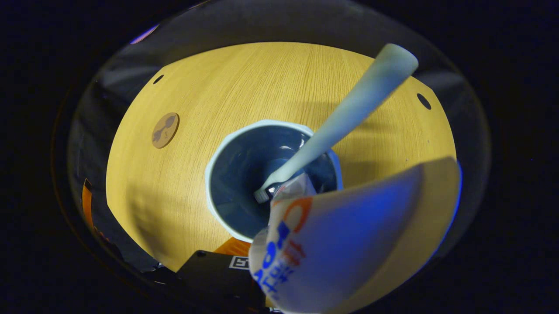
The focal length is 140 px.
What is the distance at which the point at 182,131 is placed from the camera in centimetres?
20.0

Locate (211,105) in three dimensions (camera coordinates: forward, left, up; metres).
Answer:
(0.207, 0.120, 0.109)

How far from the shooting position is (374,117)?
7.01 inches

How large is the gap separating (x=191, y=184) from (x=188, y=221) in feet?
0.23

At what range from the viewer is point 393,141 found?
16.6cm

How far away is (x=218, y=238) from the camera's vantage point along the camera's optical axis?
0.16 metres

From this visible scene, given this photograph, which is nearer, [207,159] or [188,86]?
[207,159]

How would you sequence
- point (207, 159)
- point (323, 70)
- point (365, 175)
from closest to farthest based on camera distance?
point (365, 175)
point (207, 159)
point (323, 70)

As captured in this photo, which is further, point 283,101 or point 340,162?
point 283,101

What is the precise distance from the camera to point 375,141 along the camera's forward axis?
0.17 meters

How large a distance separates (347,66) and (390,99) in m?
0.12

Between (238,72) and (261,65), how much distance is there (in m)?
0.05

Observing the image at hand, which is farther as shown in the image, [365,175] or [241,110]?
[241,110]

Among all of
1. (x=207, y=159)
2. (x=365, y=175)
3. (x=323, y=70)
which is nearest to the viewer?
(x=365, y=175)

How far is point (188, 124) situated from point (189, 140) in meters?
0.04

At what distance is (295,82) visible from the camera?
0.670ft

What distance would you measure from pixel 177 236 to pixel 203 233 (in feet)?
0.24

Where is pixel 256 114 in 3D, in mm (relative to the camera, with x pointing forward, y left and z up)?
(195, 36, 78)

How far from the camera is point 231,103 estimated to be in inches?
8.02

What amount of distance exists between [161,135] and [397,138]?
0.43 meters

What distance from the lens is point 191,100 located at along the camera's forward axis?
8.49 inches

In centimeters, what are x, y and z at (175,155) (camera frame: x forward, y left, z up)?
(19.1, 17.8, 0.9)

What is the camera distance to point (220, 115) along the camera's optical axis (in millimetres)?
200
